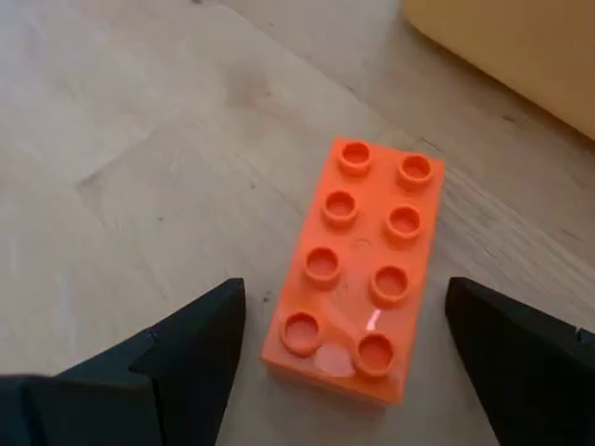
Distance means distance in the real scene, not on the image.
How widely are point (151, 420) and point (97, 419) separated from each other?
0.014 metres

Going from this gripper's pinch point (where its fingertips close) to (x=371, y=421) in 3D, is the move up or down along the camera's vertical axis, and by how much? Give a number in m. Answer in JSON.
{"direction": "down", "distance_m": 0.026}

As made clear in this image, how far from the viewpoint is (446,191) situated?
0.114 metres

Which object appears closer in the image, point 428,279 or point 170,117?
point 428,279

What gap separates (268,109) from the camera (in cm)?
12.6

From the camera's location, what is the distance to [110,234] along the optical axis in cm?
10.9

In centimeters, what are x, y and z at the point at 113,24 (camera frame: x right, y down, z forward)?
(-6.6, -7.1, 14.4)

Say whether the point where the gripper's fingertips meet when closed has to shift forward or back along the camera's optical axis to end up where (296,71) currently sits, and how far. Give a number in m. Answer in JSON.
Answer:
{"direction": "forward", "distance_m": 0.024}

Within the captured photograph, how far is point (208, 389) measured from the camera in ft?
0.255

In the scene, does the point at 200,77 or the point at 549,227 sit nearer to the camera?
the point at 549,227

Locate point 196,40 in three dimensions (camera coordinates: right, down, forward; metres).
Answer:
(-0.035, -0.064, 0.140)

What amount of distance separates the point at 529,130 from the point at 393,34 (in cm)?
5.7

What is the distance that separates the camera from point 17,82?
13.3 centimetres

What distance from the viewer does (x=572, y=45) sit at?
4.21 inches

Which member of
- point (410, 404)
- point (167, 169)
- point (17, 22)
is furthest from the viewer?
point (17, 22)

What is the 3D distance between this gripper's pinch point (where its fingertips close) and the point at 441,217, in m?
0.034

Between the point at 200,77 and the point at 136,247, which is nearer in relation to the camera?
the point at 136,247

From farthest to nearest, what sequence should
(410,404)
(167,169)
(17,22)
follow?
(17,22) → (167,169) → (410,404)

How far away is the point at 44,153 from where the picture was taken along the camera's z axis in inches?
4.76

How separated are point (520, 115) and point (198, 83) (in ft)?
0.343

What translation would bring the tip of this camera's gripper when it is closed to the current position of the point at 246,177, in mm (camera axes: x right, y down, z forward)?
(-28, -32, 7)

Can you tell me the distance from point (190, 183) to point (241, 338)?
46 mm

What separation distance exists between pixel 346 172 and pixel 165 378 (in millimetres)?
58

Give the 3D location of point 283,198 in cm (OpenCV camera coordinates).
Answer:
(-0.4, -0.7, 11.3)

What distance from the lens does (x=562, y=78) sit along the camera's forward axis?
0.380ft

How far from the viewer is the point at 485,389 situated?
86mm
